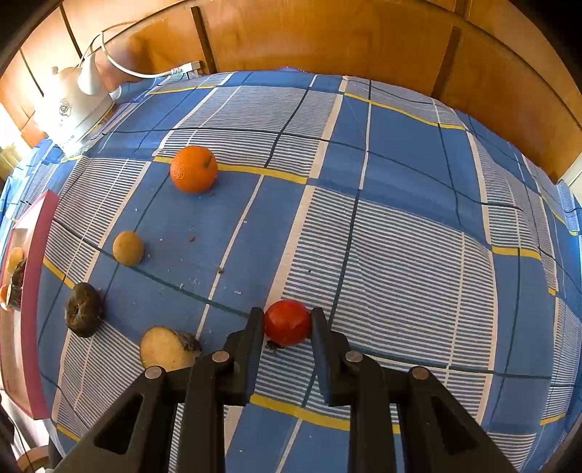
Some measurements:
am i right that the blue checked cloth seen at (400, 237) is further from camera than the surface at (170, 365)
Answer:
yes
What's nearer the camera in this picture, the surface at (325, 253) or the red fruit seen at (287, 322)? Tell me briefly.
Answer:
The red fruit seen at (287, 322) is nearer the lens.
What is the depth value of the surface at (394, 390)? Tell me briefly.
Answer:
That's 63 mm.
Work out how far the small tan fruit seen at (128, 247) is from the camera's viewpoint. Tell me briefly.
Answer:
136 mm.
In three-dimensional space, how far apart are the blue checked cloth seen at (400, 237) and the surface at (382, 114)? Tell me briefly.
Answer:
roughly 157 mm
